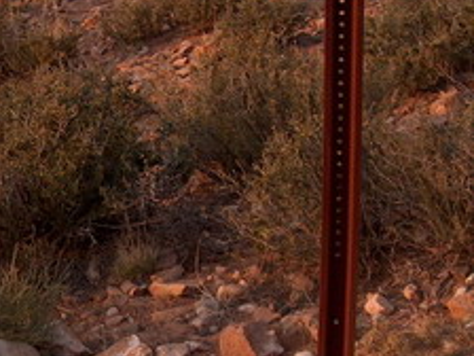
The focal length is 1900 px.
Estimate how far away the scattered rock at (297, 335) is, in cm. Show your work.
Endpoints: (275, 327), (316, 327)
True span ≈ 10.1 cm
Span in the image = 316 - 275 = 41 px
Distance = focal length * true span / span in the image = 1900 * 10.1 / 41 = 468.0 cm
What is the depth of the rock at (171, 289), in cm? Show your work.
Endpoints: (148, 290), (195, 290)
True span ≈ 13.0 cm
Span in the image = 195 - 148 = 47 px
Distance = focal length * true span / span in the image = 1900 * 13.0 / 47 = 525.5 cm
